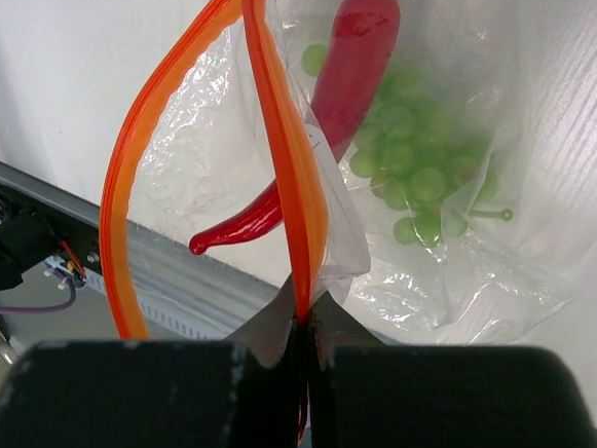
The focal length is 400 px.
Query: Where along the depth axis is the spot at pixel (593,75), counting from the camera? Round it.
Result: about 8 inches
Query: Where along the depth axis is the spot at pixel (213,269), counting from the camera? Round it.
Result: about 16 inches
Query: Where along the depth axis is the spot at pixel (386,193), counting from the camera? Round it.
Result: about 11 inches
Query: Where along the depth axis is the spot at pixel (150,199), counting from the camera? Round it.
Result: about 16 inches
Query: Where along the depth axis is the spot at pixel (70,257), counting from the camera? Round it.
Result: about 20 inches
